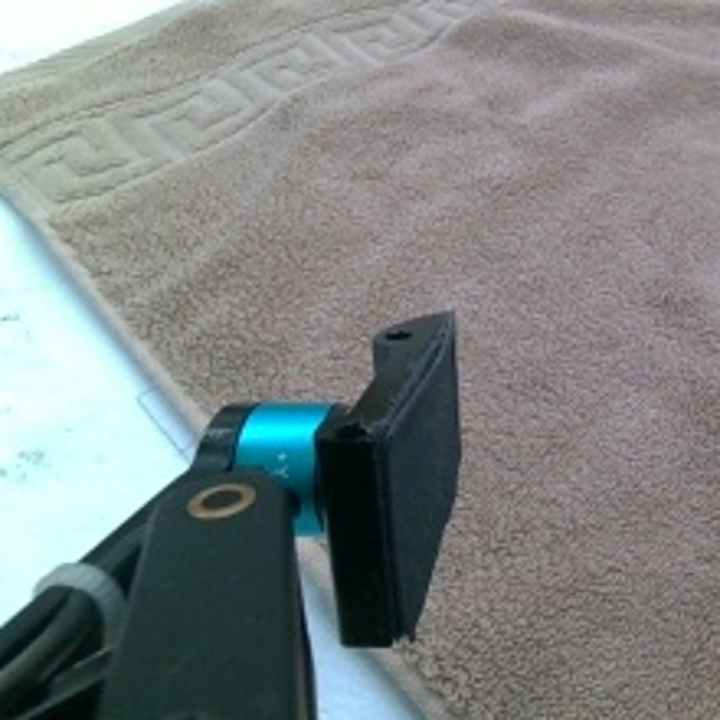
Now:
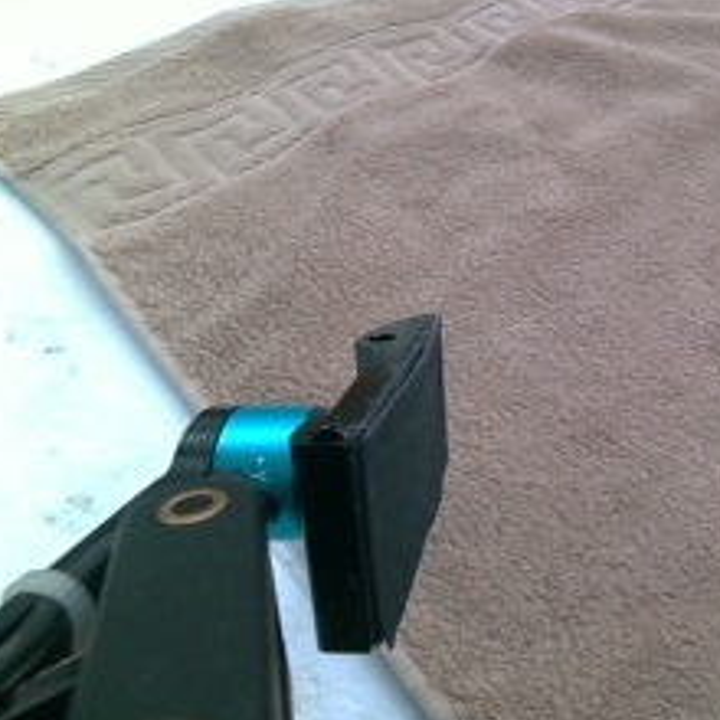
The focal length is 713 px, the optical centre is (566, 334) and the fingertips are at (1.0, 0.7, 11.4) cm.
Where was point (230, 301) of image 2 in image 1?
[182, 268]
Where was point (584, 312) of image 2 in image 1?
[525, 272]
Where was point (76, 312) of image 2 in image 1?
[32, 282]
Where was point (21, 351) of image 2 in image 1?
out of view
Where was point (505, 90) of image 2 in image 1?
[458, 69]
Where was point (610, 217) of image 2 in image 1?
[555, 184]
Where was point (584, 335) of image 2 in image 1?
[525, 293]
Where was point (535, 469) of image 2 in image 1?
[472, 416]
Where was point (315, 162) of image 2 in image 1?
[269, 138]
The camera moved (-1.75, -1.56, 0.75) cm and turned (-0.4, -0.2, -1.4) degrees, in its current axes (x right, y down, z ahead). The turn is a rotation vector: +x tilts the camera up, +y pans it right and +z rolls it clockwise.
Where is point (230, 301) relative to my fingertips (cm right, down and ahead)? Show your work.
Match in image 1: (182, 268)
Lens distortion: small
Corrected for the turn = (182, 268) rotated by (0.4, 0.2, 1.4) degrees = (187, 254)
Disparity in y = 254 - 301 = -47 px
Pixels from centre = 254 - 334 = -80 px
Depth = (focal length · move down - pixels from centre · move ahead) / disparity = (713 · (-1.56) - (-80) · 0.75) / (-47) = (-1112.28 - (-60)) / (-47) = -1052.28 / (-47) = 22.4 cm
Right of the camera = (x - centre x) · depth / focal length = (230 - 566) · 22.4 / 713 = -10.6 cm
Down from the camera = (y - centre y) · depth / focal length = (301 - 334) · 22.4 / 713 = -1.0 cm
Offset = (right, down, depth) - fingertips = (-10.6, -1.0, 22.4) - (1.0, 0.7, 11.4) = (-11.6, -1.7, 11.0) cm
Between the fingers? no
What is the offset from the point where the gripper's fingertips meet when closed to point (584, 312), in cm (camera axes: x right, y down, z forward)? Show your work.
Match in image 1: (525, 272)
Lens distortion: small
Corrected for the turn = (525, 272) rotated by (0.4, 0.2, 1.4) degrees = (529, 266)
Disparity in x = 529 - 584 = -55 px
Pixels from centre = 529 - 566 = -37 px
Depth = (focal length · move right - pixels from centre · move ahead) / disparity = (713 · (-1.75) - (-37) · 0.75) / (-55) = (-1247.75 - (-27.75)) / (-55) = -1220 / (-55) = 22.2 cm
Right of the camera = (x - centre x) · depth / focal length = (584 - 566) · 22.2 / 713 = 0.6 cm
Down from the camera = (y - centre y) · depth / focal length = (312 - 334) · 22.2 / 713 = -0.7 cm
Offset = (right, down, depth) - fingertips = (0.6, -0.7, 22.2) - (1.0, 0.7, 11.4) = (-0.4, -1.4, 10.8) cm
Between the fingers? no
